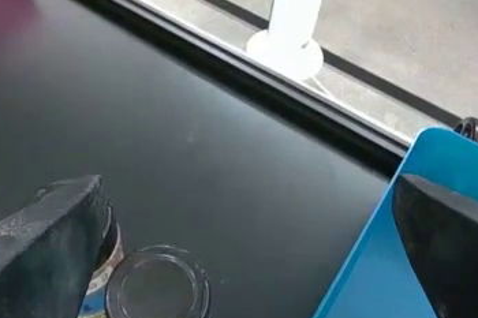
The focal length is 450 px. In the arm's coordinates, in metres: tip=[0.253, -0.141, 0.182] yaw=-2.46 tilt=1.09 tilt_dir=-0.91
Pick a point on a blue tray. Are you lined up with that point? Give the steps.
Blue tray: at (384, 292)
Spot straight below the gripper: below the image
Gap right in the image ≈ 0.108 m
Gap up in the image ≈ 0.053 m
Image right, in the arm's axes = (cos(yaw), sin(yaw)) = (cos(-2.46), sin(-2.46)) = (-0.777, -0.630)
Image up, in the arm's axes = (-sin(yaw), cos(yaw)) = (0.630, -0.777)
Move = gap right · image right + gap up · image up = 0.108 · (-0.777, -0.630) + 0.053 · (0.630, -0.777) = (-0.051, -0.109) m
Goal = tip + move = (0.253, -0.141) + (-0.051, -0.109) = (0.202, -0.250) m
Length of the move = √((-0.051)² + (-0.109)²) = 0.120 m
Lined up (within 0.02 m)? 0.120 ≥ 0.02, so no
